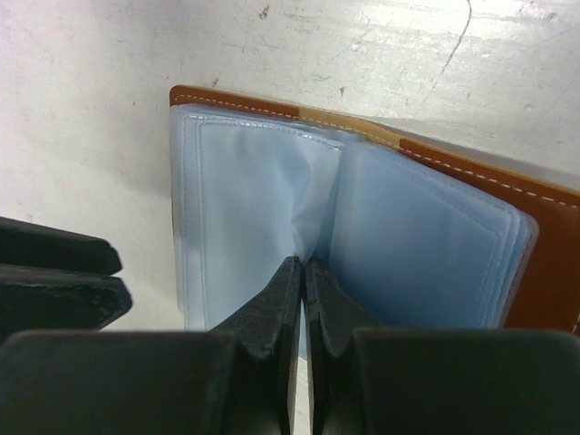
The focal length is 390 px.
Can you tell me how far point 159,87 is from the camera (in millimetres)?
171

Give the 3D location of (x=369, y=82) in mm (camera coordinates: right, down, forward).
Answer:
(25, -42, 120)

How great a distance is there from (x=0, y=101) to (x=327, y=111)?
0.759ft

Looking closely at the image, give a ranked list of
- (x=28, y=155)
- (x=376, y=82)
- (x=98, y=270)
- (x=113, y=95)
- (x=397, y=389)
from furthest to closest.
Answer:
(x=28, y=155), (x=113, y=95), (x=98, y=270), (x=376, y=82), (x=397, y=389)

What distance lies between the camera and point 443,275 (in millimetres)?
109

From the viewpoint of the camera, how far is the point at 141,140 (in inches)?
7.45

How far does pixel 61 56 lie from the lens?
0.203 meters

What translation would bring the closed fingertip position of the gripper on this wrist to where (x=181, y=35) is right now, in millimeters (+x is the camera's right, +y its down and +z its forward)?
(-47, -89, 6)

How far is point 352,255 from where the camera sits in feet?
0.425

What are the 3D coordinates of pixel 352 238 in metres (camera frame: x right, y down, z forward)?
(0.021, 0.007, 0.129)

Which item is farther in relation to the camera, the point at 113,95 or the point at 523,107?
the point at 113,95

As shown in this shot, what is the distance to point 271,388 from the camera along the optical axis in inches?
1.97

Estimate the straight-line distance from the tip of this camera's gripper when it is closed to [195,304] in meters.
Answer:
0.064

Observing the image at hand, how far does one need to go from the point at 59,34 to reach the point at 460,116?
7.65 inches

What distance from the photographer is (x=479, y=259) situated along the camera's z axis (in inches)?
4.06

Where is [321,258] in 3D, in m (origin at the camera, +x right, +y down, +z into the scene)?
(0.011, 0.015, 0.140)

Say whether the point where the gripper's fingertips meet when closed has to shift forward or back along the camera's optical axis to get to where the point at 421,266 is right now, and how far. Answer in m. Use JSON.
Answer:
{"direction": "back", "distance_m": 0.036}

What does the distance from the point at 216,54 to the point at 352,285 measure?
0.323 ft

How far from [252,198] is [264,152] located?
0.018 meters

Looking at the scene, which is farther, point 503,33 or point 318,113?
point 318,113

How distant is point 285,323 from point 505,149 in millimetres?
76

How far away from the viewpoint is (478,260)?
0.103 metres

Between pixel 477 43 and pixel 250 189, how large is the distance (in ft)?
0.285

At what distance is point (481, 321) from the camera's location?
10.6cm

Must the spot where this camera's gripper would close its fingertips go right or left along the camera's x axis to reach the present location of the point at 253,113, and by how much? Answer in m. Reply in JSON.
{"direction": "left", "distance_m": 0.018}

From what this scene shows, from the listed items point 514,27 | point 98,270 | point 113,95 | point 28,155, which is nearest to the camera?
point 514,27
